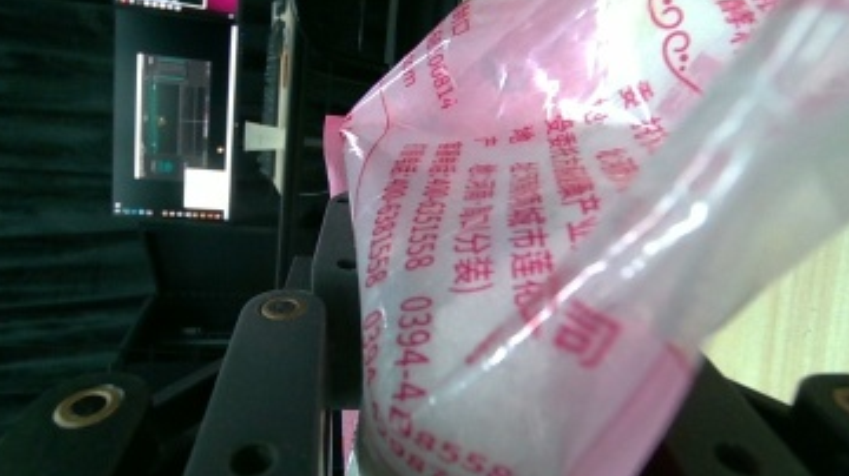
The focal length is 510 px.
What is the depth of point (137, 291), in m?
2.078
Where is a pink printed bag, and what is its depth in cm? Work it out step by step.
Position in the image: (550, 241)
Edges: (354, 230), (838, 230)
Span in pixels = 838 - 354 = 484 px
Actual span ≈ 6.9 cm
Depth = focal length * actual span / span in pixels = 510 * 6.9 / 484 = 7.3 cm
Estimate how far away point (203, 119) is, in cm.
174.4
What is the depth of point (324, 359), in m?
0.068
